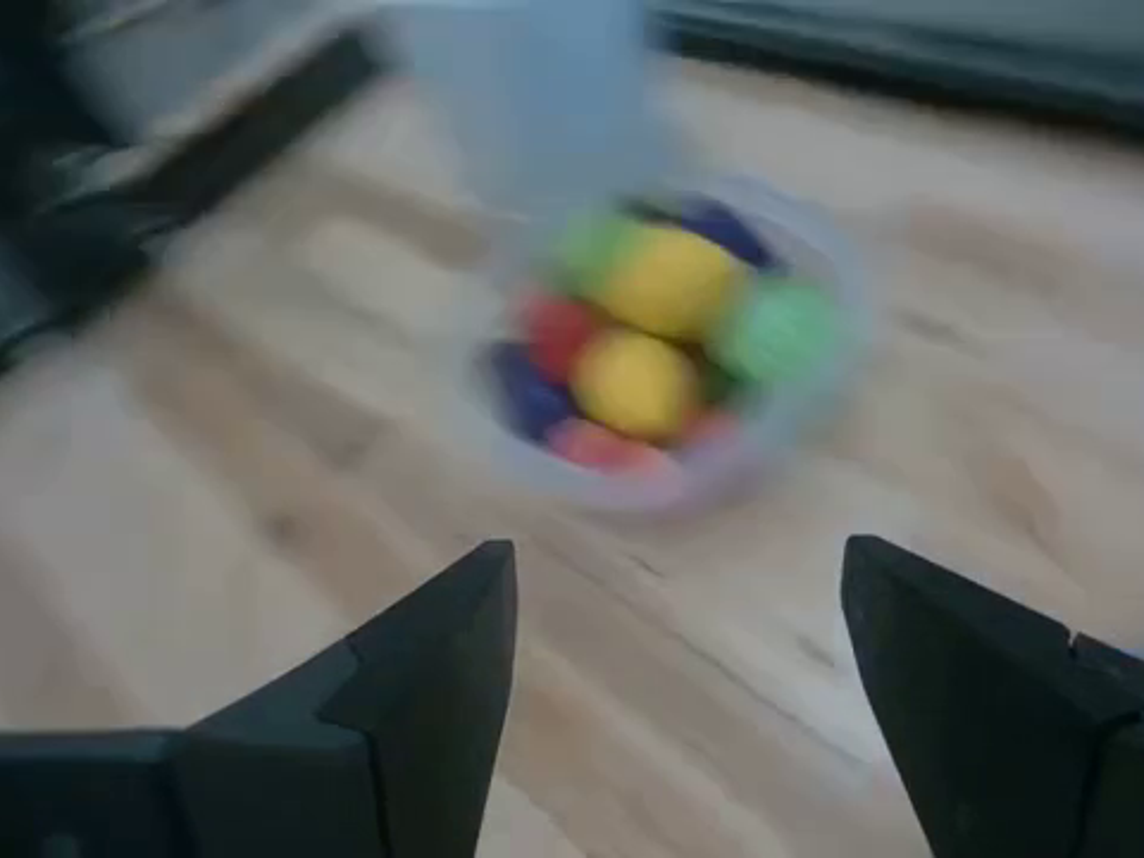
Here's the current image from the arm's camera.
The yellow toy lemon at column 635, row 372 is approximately 52 mm in width.
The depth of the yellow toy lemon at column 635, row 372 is 311 mm.
